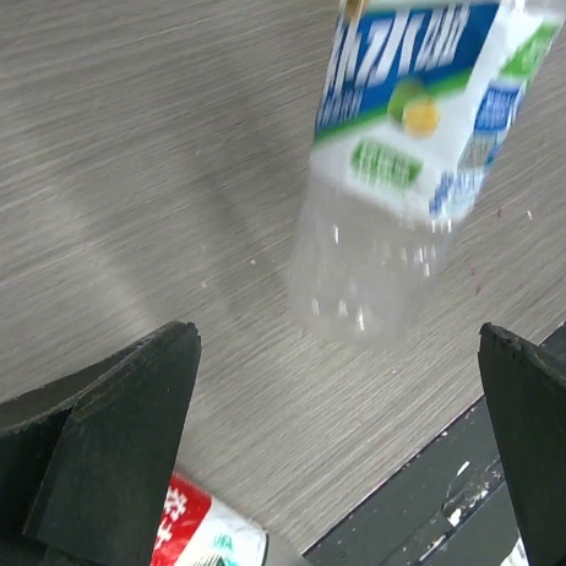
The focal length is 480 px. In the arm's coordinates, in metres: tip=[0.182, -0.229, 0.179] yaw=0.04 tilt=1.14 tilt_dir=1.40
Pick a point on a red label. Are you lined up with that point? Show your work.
Red label: at (185, 507)
Spot straight below the gripper: (230, 358)
Gap right in the image ≈ -0.028 m
Gap up in the image ≈ -0.072 m
Image right, in the arm's axes = (cos(yaw), sin(yaw)) = (cos(0.04), sin(0.04)) = (0.999, 0.040)
Image up, in the arm's axes = (-sin(yaw), cos(yaw)) = (-0.040, 0.999)
Move = gap right × image right + gap up × image up = -0.028 × (0.999, 0.040) + (-0.072) × (-0.040, 0.999) = (-0.025, -0.073) m
Goal = tip + move = (0.182, -0.229) + (-0.025, -0.073) = (0.157, -0.302) m
Length of the move = √((-0.025)² + (-0.073)²) = 0.077 m
Lined up (within 0.02 m)? 0.077 ≥ 0.02, so no
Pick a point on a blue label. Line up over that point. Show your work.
Blue label: at (423, 48)
Spot straight below the gripper: (230, 358)
Gap right in the image ≈ 0.008 m
Gap up in the image ≈ 0.075 m
Image right, in the arm's axes = (cos(yaw), sin(yaw)) = (cos(0.04), sin(0.04)) = (0.999, 0.040)
Image up, in the arm's axes = (-sin(yaw), cos(yaw)) = (-0.040, 0.999)
Move = gap right × image right + gap up × image up = 0.008 × (0.999, 0.040) + 0.075 × (-0.040, 0.999) = (0.005, 0.075) m
Goal = tip + move = (0.182, -0.229) + (0.005, 0.075) = (0.187, -0.154) m
Length of the move = √(0.005² + 0.075²) = 0.075 m
Lined up before moving (within 0.02 m)? 0.075 ≥ 0.02, so no
